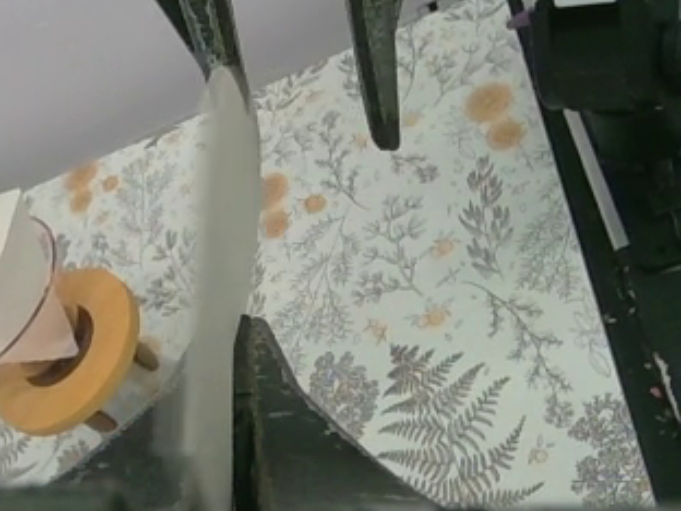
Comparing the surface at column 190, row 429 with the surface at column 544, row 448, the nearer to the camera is the surface at column 190, row 429.
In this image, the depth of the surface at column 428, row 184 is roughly 26.9 in.
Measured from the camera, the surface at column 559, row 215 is 24.2 in away.
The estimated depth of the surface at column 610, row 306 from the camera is 22.3 in.
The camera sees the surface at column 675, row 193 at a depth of 22.3 in.
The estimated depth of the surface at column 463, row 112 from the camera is 27.9 in.
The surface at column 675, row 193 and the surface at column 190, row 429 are 20.8 in apart.
